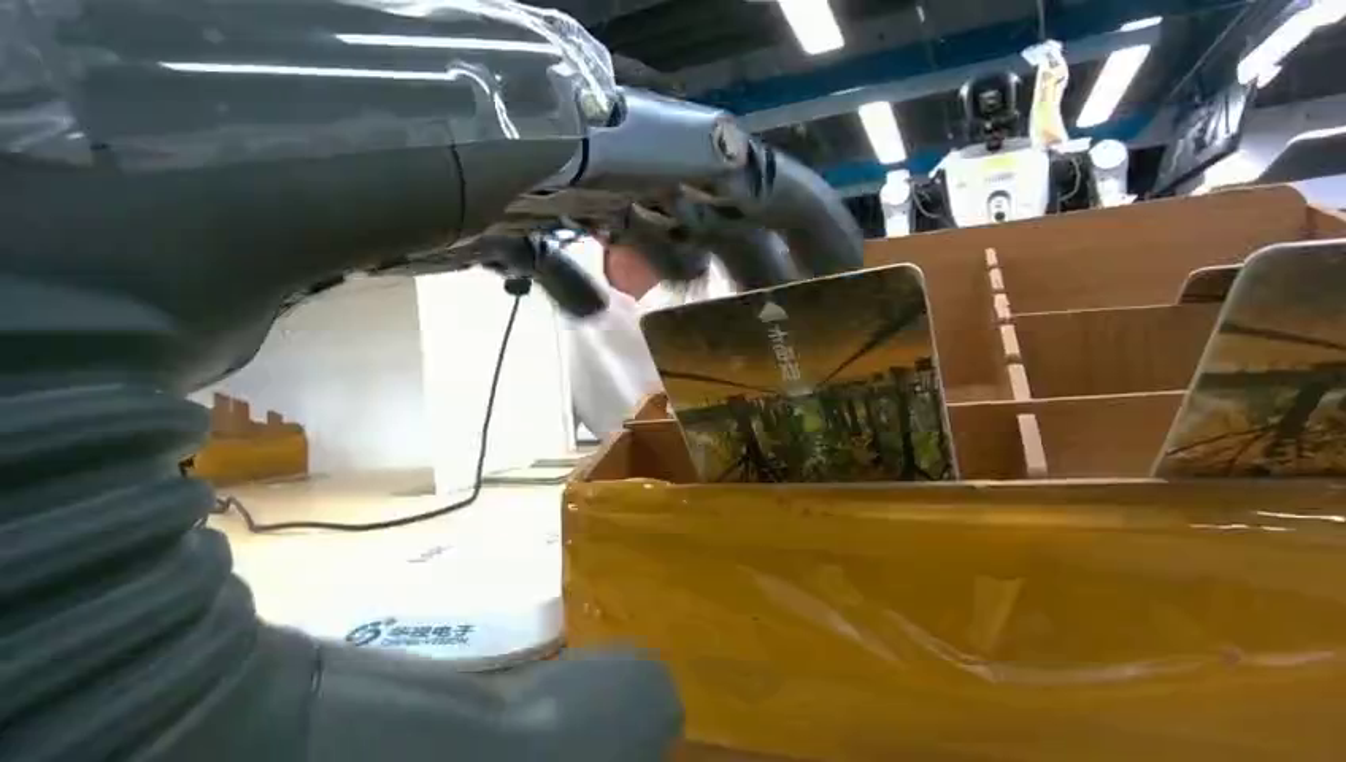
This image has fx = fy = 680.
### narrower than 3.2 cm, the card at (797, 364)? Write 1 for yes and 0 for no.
0

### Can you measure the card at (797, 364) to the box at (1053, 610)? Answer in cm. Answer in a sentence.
The 3D distance between the card at (797, 364) and the box at (1053, 610) comes to 6.3 cm.

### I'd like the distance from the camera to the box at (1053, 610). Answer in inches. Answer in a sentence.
The box at (1053, 610) lies at roughly 4.7 in from the camera.

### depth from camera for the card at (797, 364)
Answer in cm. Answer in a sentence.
Relative to the camera, the card at (797, 364) sits at a depth of 12.5 cm.

